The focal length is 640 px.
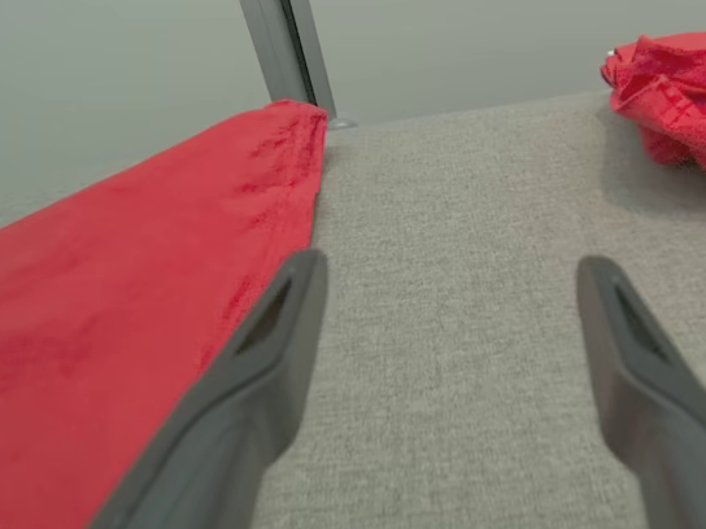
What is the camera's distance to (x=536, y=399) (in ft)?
0.606

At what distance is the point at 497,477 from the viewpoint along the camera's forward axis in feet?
0.553

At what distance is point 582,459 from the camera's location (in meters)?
0.166

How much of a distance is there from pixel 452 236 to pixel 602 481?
124mm

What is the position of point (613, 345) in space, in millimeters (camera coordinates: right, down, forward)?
(36, 11, 84)

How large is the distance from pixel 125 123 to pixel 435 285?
57.2cm

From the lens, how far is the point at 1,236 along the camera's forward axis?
307mm

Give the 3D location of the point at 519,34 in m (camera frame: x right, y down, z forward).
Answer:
(0.167, -0.233, 0.610)

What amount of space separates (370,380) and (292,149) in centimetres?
16.2

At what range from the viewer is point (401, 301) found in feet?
0.761

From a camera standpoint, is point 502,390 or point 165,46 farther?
point 165,46

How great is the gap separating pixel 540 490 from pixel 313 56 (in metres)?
0.569

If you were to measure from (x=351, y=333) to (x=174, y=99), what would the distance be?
21.17 inches

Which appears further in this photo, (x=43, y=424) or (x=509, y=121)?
(x=509, y=121)

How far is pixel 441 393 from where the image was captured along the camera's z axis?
7.65 inches

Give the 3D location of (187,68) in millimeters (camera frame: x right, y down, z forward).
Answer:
(-165, -201, 669)

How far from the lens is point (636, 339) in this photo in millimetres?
84

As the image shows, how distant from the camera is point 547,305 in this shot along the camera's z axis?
21.5cm

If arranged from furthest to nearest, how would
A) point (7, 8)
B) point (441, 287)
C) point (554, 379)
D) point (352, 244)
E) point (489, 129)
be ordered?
1. point (7, 8)
2. point (489, 129)
3. point (352, 244)
4. point (441, 287)
5. point (554, 379)

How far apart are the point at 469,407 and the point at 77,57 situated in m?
0.628

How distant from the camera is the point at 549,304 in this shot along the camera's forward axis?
0.703 feet

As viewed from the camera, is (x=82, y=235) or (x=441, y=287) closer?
(x=441, y=287)

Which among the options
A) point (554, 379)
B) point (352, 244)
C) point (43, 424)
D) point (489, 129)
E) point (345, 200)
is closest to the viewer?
point (554, 379)
